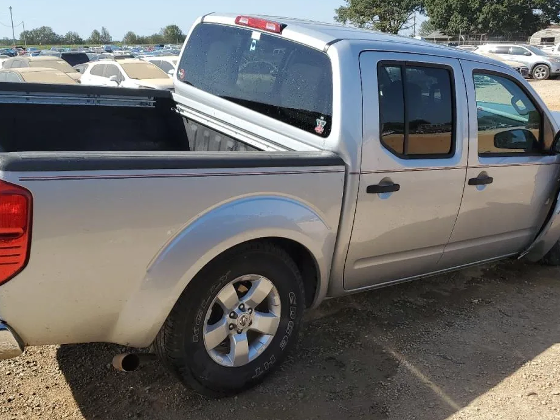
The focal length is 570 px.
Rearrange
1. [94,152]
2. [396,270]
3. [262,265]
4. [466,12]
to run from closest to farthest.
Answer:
[94,152], [262,265], [396,270], [466,12]

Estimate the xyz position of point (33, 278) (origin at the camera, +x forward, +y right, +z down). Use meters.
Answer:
(2.22, -0.98, 0.27)

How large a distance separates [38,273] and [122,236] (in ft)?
1.18

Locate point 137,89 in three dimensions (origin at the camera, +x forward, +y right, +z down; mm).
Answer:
(4536, -1142, -965)

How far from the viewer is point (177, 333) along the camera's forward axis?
2723mm

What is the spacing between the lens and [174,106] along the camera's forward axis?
4.47 meters

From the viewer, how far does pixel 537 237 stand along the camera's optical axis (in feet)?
15.5

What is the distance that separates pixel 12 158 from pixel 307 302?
1.93 metres

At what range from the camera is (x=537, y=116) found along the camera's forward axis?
436cm

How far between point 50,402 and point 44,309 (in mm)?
932

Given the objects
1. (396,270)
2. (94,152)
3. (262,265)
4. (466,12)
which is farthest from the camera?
(466,12)

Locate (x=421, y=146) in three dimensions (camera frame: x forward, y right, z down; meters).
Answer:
(3.56, 0.86, -0.39)

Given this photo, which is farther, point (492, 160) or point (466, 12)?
point (466, 12)

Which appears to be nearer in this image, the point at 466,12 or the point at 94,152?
the point at 94,152

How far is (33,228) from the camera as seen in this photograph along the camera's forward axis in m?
2.16

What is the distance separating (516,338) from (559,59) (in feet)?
95.1

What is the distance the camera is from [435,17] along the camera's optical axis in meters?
76.9

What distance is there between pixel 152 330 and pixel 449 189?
2.13 meters

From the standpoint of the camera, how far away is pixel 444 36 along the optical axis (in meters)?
59.0

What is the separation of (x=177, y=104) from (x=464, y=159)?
84.4 inches

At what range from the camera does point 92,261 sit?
91.5 inches

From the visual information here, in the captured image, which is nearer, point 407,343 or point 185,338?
point 185,338

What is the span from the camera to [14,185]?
2091mm
